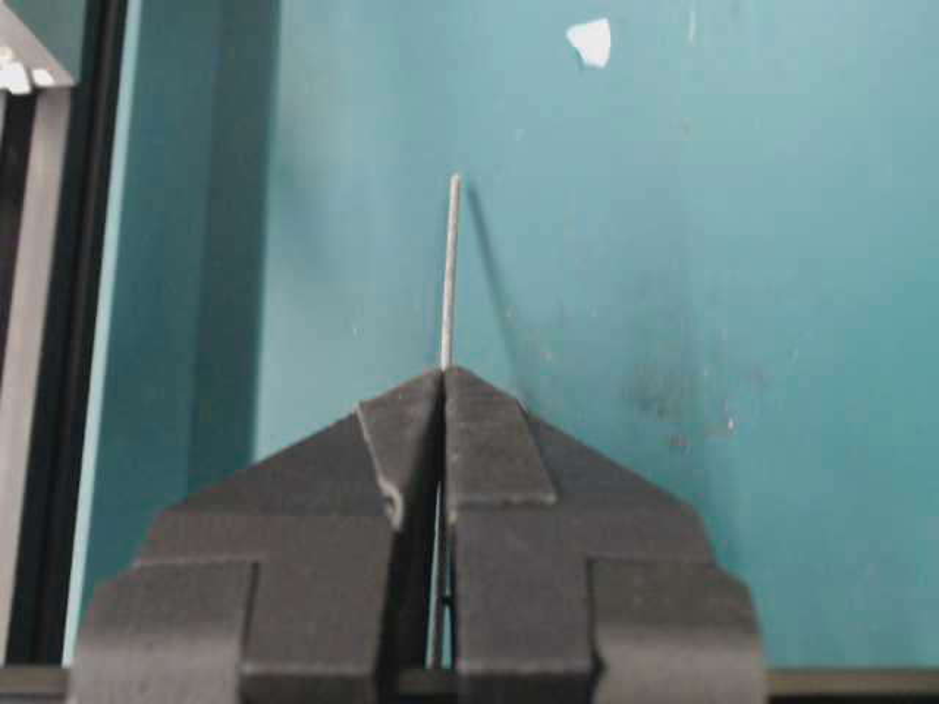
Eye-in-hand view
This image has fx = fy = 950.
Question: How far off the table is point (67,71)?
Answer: Approximately 41 millimeters.

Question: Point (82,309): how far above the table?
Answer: Approximately 25 millimeters.

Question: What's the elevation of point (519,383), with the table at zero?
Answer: Approximately 0 millimeters.

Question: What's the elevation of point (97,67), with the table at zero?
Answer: Approximately 26 millimeters.

